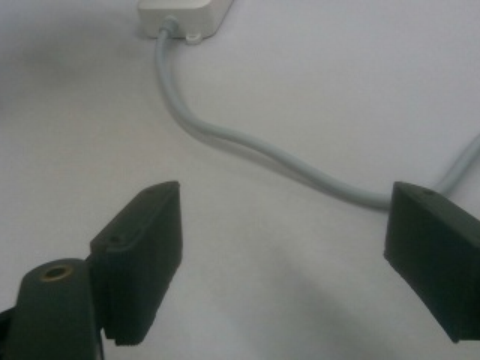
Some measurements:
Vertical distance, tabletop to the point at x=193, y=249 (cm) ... 0.0
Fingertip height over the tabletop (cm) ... 5.9
